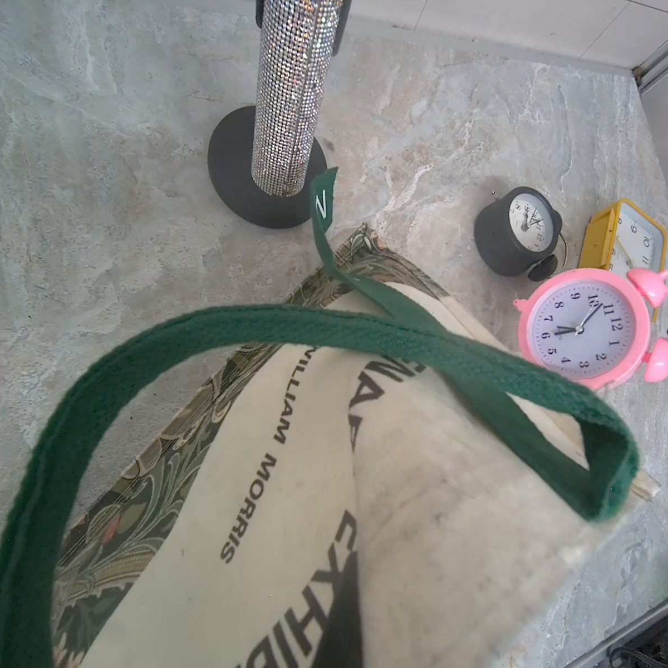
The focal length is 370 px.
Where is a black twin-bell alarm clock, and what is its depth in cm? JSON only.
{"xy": [516, 226], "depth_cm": 43.1}
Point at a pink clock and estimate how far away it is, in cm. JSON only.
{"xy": [583, 323], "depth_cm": 36.1}
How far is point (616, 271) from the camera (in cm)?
47.4
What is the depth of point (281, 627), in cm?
7.1
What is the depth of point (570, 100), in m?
0.558
